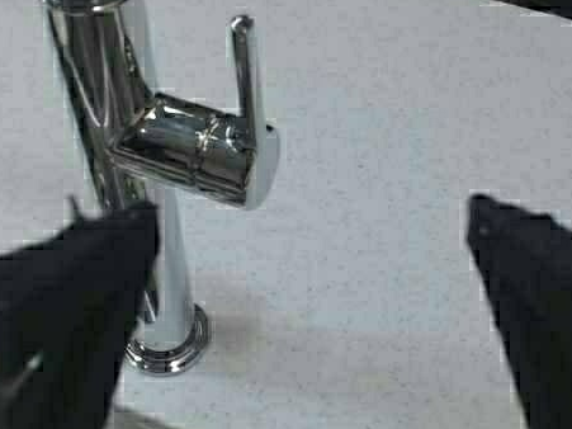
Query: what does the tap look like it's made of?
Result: shiny chrome-plated metal
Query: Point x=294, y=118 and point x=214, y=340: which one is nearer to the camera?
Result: Point x=214, y=340 sits closer.
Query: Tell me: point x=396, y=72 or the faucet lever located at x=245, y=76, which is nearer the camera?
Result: The faucet lever located at x=245, y=76 is closer.
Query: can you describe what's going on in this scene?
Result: a shiny tap stands on a pale speckled surface, with its handle sticking up from a side-mounted body. two dark, blurry gripper fingers come in from the left and right edges, and they aren't holding anything.
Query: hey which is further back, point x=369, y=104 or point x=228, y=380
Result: Point x=369, y=104 is deeper.
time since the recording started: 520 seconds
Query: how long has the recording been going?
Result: 520 seconds
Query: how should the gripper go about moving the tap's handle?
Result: push the handle gently near its free end and stop as soon as it resists.
